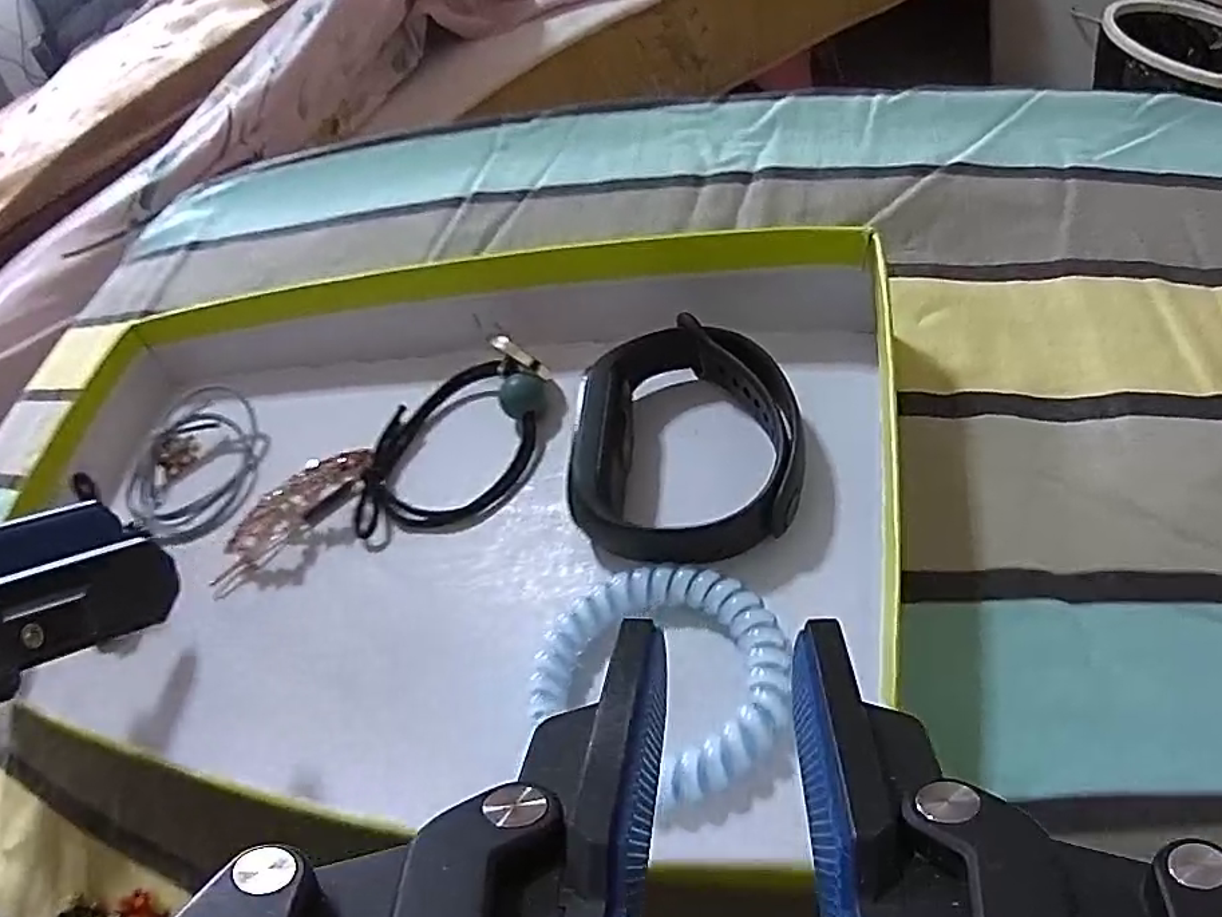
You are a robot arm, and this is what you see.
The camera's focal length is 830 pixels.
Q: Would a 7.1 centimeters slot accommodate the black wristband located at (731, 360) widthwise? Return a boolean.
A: True
